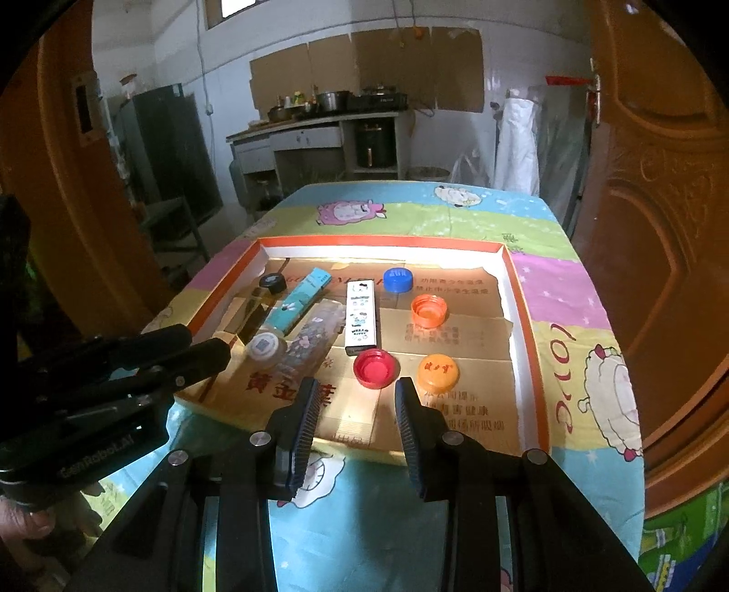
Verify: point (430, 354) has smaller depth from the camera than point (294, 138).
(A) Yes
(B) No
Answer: A
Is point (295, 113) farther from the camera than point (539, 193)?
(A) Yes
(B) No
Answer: A
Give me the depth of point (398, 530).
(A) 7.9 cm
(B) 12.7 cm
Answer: B
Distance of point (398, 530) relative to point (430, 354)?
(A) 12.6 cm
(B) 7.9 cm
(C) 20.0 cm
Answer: A
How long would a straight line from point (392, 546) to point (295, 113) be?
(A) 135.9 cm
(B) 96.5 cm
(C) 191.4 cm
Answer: C
